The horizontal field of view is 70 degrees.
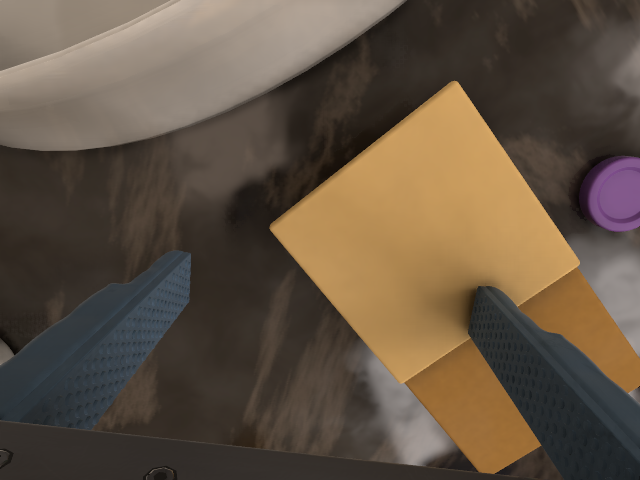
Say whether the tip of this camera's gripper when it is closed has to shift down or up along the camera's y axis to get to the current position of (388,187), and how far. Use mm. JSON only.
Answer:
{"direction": "up", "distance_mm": 47}

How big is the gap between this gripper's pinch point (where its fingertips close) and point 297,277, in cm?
6.4

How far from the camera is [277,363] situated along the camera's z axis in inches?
11.11

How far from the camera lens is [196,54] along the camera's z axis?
0.516 ft

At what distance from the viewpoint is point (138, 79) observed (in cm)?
15.9

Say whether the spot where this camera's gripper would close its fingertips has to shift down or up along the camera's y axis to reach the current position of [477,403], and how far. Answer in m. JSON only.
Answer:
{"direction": "down", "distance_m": 0.059}

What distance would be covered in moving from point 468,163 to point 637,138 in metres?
0.123

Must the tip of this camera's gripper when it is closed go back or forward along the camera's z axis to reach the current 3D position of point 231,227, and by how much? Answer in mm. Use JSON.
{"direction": "forward", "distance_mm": 53}

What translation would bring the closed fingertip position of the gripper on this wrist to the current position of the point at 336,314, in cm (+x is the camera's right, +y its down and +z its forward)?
(0.4, 2.0, 6.6)

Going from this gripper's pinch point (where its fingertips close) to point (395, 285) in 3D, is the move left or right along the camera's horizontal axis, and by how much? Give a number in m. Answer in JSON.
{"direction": "right", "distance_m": 0.029}

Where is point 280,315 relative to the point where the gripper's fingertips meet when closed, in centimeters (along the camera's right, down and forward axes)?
(-2.9, 2.1, 6.7)

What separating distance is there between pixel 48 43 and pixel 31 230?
0.104 metres

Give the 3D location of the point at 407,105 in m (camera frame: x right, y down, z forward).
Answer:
(0.047, -0.072, 0.242)

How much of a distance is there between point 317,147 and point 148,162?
9.4cm

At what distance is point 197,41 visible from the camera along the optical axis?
0.143 metres

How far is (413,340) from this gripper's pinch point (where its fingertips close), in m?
0.045

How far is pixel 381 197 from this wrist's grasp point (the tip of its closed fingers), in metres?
0.049

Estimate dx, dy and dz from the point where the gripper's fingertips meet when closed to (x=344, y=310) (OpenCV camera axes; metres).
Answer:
(0.006, 0.008, 0.002)

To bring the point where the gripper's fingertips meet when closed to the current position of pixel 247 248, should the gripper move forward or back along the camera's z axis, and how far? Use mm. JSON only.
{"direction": "forward", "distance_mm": 56}

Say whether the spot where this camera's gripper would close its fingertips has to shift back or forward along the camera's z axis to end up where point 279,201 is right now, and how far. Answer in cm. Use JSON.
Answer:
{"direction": "forward", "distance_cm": 4.9}
